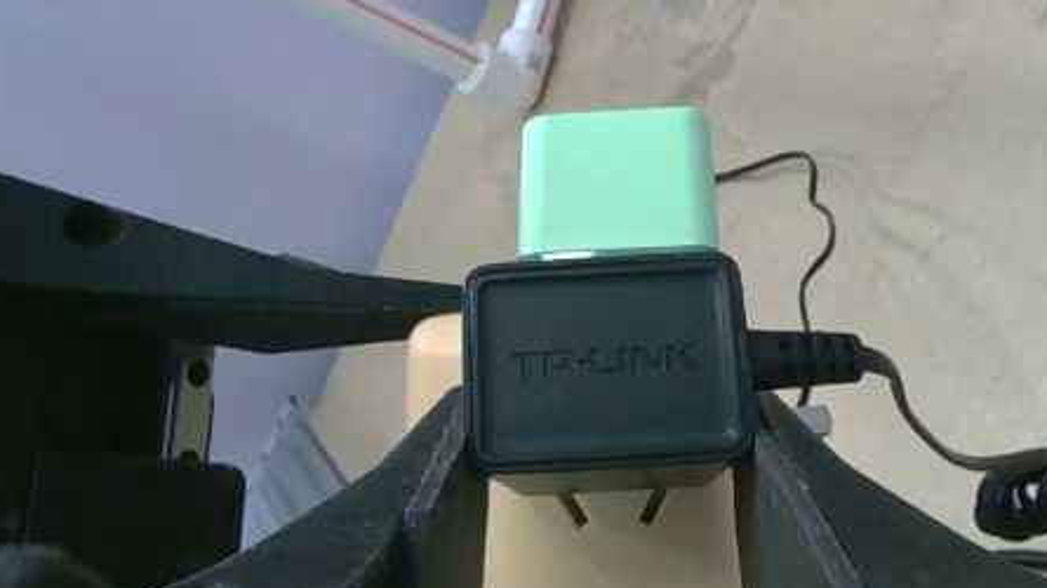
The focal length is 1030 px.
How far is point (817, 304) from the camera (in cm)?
42.0
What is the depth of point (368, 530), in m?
0.087
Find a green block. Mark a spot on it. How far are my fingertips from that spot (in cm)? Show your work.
Where the fingertips would meet: pixel (615, 402), depth ≈ 14.8 cm
Green block: pixel (612, 165), depth ≈ 21.2 cm
Ahead = object depth - fingertip depth = 21.2 - 14.8 = 6.4 cm
Right of the fingertips ≈ -0.1 cm
Down from the fingertips ≈ -3.8 cm
Straight-line distance = √(ahead² + right² + down²) = √(6.4² + (-0.1)² + (-3.8)²) = 7.4 cm
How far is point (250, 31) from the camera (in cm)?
70.0
